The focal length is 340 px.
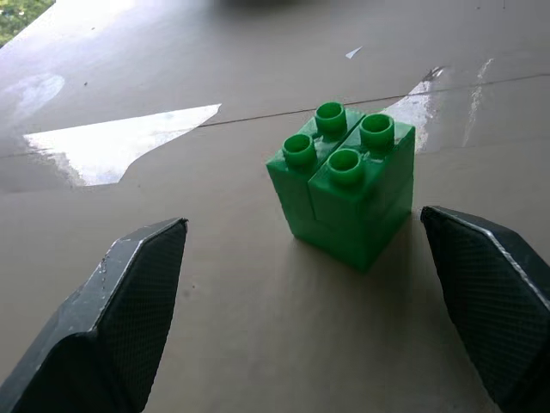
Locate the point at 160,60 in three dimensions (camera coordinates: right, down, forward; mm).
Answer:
(-106, -137, 311)

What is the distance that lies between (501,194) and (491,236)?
0.06 metres

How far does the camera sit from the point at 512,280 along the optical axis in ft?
0.21

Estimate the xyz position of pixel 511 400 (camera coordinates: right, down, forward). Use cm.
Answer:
(4.5, 3.7, 6.4)

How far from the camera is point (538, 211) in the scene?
112 mm

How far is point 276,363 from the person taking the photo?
0.344 feet

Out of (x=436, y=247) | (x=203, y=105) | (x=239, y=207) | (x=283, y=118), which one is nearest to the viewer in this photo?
(x=436, y=247)

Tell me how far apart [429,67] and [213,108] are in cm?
13.5

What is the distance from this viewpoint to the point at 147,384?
0.07 meters

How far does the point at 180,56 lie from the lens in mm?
306

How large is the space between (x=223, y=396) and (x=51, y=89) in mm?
358

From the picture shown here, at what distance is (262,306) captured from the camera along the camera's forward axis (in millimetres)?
119

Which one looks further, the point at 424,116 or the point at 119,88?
the point at 119,88

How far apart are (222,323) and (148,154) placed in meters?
0.14

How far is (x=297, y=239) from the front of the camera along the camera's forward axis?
0.441 ft

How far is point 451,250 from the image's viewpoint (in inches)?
3.40

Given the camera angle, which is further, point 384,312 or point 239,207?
point 239,207

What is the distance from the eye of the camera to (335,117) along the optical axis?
0.326 feet

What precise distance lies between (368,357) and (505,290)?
1.82 inches

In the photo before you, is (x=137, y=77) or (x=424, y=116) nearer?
(x=424, y=116)

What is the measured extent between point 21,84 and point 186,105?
24.7cm

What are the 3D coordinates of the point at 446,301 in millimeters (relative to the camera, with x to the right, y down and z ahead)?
(45, 25, 89)

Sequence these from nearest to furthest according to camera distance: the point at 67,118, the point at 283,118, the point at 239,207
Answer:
the point at 239,207 → the point at 283,118 → the point at 67,118
